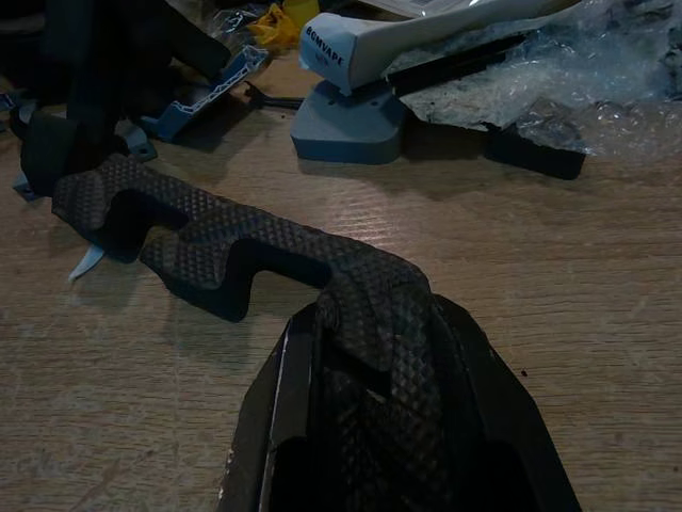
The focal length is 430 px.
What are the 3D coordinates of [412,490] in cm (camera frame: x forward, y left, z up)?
(7.0, -1.2, -3.8)

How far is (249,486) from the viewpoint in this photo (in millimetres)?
61

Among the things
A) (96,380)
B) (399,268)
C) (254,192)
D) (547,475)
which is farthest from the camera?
(254,192)

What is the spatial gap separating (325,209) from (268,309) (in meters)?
0.050

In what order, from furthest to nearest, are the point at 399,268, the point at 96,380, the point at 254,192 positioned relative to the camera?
the point at 254,192 → the point at 96,380 → the point at 399,268

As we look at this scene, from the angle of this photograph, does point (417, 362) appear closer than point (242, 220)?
Yes

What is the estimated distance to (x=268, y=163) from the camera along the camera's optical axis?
195 mm

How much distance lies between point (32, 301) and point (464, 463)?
6.35 inches

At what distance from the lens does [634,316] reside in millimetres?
119

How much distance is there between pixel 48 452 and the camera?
0.121 metres

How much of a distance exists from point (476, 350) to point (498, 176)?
3.98 inches

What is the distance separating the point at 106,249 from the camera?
0.149 meters

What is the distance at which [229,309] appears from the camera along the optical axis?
0.410 ft

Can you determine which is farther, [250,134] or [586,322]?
[250,134]

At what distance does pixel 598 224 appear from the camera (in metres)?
0.141

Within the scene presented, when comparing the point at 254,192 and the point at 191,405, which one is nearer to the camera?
the point at 191,405

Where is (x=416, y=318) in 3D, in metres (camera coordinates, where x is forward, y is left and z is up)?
(0.086, -0.015, -0.013)

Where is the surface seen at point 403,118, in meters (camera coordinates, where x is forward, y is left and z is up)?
(0.177, -0.025, 0.054)

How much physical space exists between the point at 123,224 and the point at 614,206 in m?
0.166

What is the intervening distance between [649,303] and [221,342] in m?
0.124

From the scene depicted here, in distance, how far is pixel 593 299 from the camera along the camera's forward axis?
0.408 feet

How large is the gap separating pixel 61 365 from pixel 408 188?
0.439ft

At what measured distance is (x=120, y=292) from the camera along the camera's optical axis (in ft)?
0.504
